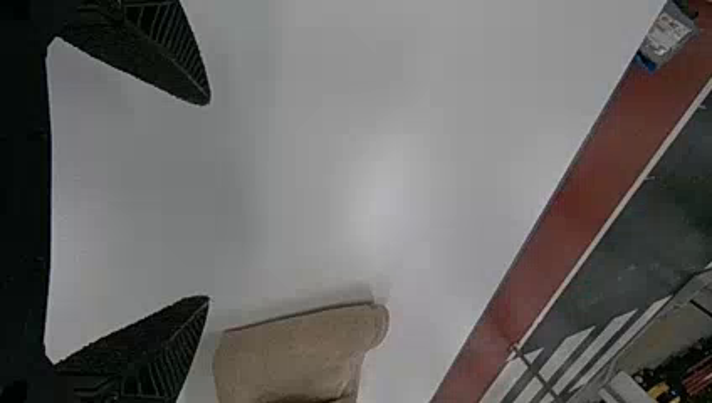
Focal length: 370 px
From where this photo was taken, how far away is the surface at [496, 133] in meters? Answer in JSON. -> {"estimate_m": 0.337}
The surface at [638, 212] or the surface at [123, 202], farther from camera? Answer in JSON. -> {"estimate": "surface at [638, 212]"}
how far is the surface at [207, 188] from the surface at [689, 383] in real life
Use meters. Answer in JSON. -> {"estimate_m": 10.624}
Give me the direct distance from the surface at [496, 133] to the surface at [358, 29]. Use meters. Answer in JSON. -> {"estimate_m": 0.175}
